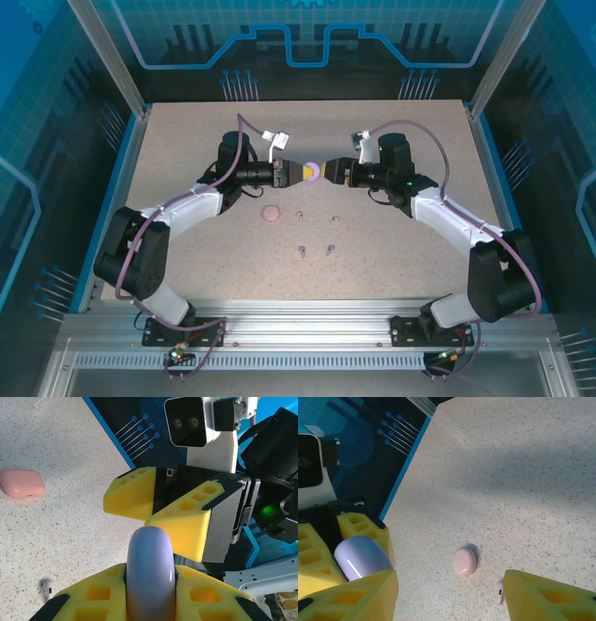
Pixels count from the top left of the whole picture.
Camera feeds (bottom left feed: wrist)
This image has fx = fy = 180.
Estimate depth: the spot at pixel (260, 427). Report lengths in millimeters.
205

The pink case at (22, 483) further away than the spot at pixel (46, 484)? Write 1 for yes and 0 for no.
0

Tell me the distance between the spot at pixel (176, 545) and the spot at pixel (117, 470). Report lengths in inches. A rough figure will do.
19

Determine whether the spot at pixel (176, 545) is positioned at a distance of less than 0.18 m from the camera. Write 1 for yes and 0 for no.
1

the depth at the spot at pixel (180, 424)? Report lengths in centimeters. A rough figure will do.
15

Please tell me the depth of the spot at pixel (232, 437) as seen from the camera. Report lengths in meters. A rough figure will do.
0.15

